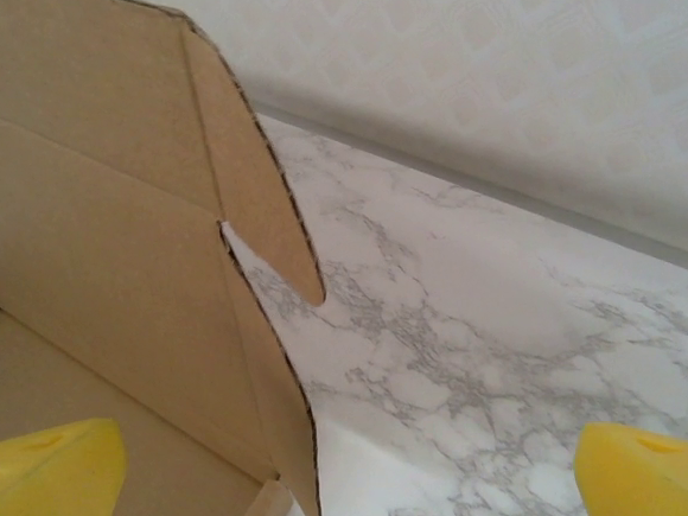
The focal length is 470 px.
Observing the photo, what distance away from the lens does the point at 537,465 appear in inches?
10.59

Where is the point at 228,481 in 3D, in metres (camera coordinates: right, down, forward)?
(-0.068, 0.131, 0.272)

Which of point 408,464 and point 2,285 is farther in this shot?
point 2,285

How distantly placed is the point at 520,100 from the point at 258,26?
25.8 cm

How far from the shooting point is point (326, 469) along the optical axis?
275mm

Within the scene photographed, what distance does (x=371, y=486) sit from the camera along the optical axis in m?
0.267

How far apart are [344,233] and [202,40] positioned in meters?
0.309

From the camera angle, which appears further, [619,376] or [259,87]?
[259,87]

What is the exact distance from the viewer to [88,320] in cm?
24.1

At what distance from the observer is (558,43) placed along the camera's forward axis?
315mm

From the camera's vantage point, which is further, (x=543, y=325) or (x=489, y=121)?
(x=489, y=121)

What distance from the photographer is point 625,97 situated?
1.041ft

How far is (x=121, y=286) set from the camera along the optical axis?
180 millimetres

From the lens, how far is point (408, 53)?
0.384 metres

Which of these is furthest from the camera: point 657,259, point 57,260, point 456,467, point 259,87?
point 259,87

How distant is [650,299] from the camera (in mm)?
332

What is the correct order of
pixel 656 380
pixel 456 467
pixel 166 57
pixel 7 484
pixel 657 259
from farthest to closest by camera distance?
pixel 657 259, pixel 656 380, pixel 456 467, pixel 166 57, pixel 7 484

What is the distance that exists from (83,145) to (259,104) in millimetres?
412

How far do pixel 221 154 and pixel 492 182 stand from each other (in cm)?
37.7

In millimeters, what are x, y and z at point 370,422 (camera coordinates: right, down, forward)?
(17, 103, 290)

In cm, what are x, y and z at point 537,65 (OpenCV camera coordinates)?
(14.0, -13.8, 33.4)

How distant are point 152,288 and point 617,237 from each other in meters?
0.359

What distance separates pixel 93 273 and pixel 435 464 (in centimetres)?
21.1
